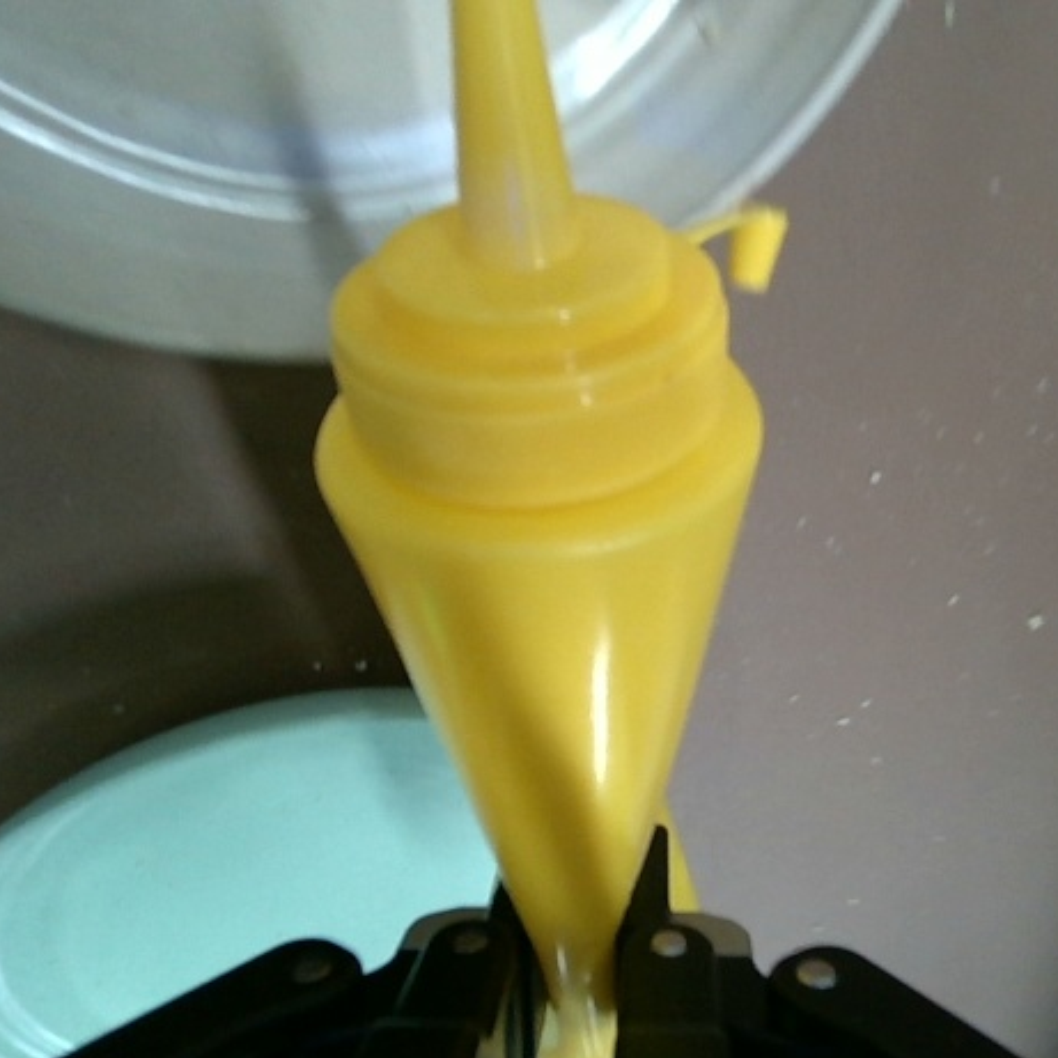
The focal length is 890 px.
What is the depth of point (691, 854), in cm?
32.2
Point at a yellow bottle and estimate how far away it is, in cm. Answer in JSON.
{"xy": [540, 441], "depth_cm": 9.7}
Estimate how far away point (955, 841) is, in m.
0.401
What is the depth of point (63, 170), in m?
0.132
